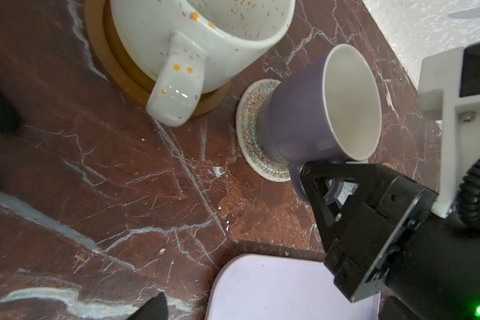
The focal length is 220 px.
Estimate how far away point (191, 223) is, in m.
0.195
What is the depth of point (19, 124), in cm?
13.3
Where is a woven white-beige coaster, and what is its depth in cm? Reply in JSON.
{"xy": [253, 129], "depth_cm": 22.9}
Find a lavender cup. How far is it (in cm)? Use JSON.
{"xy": [318, 115], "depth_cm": 16.1}
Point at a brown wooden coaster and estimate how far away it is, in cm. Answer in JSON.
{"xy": [101, 54], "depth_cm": 14.8}
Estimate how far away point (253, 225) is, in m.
0.235
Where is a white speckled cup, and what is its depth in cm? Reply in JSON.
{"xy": [197, 36], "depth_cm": 10.5}
